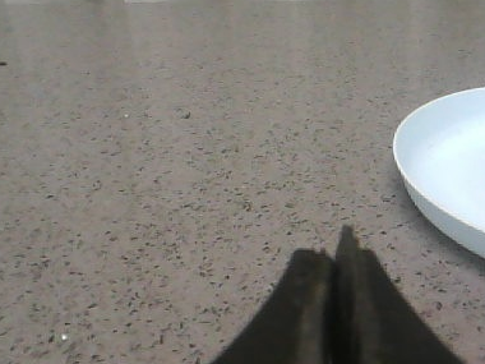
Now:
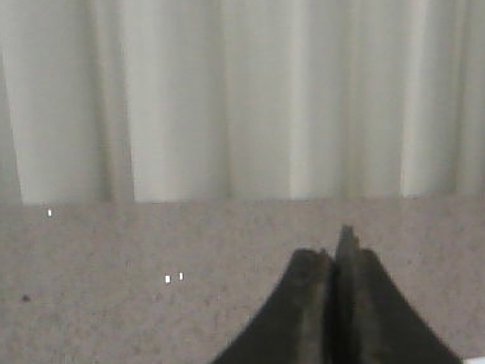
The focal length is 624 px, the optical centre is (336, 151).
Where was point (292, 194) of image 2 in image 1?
out of view
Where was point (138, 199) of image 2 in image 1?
[127, 0]
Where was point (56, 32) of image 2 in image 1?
out of view
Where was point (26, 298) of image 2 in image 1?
[4, 61]
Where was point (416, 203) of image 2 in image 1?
[427, 2]
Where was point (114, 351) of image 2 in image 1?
[97, 95]
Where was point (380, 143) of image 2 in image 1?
out of view
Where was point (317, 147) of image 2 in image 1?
out of view
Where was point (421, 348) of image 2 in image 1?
on the gripper
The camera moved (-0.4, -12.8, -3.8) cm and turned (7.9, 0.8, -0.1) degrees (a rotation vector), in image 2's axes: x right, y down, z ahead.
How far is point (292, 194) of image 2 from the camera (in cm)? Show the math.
Match in image 1: out of view, so can't triangulate
Depth by eye ≈ 74.9 cm
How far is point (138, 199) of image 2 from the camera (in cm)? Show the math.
Match in image 1: (127, 0)
Lens distortion: small
With the camera's turn undone = (127, 0) rotated by (-7.9, -0.8, 0.1) degrees = (122, 88)
Shift in y = 88 - 199 = -111 px
Pixels from centre = 88 - 151 = -63 px
Depth = (focal length * move down - pixels from centre * move ahead) / shift = (624 * (-12.8) - (-63) * (-3.8)) / (-111) = (-7987.2 - 239.4) / (-111) = -8226.6 / (-111) = 74.1 cm
